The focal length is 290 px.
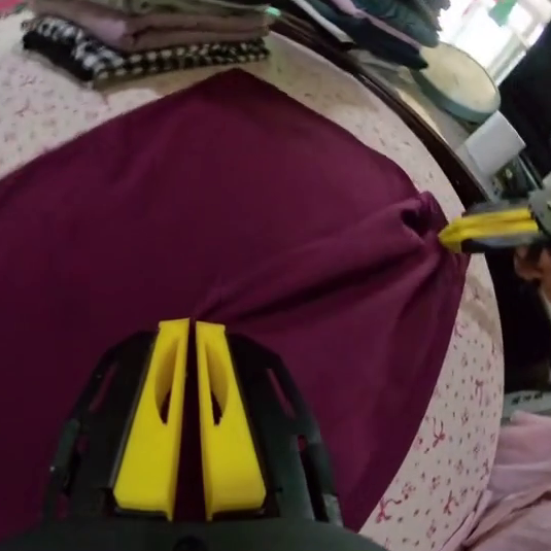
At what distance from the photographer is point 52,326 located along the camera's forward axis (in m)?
0.128

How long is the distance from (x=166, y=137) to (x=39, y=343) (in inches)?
8.43

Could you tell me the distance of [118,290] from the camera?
15.7 cm

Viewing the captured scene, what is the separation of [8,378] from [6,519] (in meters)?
0.082

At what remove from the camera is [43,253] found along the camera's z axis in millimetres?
149

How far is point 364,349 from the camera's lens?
0.202 m

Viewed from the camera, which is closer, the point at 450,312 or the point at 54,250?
the point at 54,250

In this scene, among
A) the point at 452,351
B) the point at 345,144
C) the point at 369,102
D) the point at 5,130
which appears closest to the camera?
the point at 5,130

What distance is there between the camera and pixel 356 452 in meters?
0.170

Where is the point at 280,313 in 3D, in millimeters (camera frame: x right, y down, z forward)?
(4, 25, 193)

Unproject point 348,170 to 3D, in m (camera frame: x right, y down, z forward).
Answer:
(0.087, -0.119, 0.327)

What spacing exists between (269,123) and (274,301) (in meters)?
0.229

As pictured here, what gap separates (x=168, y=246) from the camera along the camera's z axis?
0.187 meters

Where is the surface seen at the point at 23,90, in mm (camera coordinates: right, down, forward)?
(-274, -246, 223)

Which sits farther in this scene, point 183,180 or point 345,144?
point 345,144

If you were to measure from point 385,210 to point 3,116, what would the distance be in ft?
1.376

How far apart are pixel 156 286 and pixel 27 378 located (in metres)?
0.095

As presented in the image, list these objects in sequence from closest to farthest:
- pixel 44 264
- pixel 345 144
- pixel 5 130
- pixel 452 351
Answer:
pixel 44 264, pixel 5 130, pixel 452 351, pixel 345 144

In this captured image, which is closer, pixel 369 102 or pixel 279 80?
pixel 279 80

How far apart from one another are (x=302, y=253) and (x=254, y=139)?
14.6 centimetres

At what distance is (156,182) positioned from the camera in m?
0.214

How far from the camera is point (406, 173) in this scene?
393 mm

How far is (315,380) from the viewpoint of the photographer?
0.568 feet
